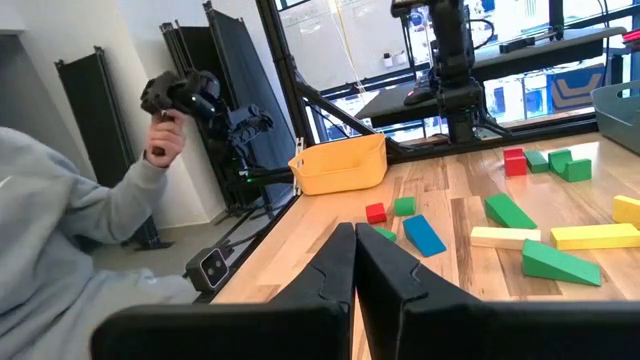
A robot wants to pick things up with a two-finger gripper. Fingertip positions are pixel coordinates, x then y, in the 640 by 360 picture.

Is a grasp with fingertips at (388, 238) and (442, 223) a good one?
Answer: Yes

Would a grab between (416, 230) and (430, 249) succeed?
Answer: No

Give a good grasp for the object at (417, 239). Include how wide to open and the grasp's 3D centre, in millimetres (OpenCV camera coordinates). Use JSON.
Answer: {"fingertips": [[404, 245], [441, 232]], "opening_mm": 53, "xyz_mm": [128, 77, 432]}

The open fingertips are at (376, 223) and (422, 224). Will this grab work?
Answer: No

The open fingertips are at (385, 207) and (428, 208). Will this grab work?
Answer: Yes

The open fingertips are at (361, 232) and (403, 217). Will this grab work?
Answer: No

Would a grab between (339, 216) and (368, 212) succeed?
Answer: No

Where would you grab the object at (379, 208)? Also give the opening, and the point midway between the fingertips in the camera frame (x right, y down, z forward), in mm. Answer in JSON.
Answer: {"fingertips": [[361, 220], [392, 214]], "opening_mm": 50, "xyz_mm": [81, 59, 525]}

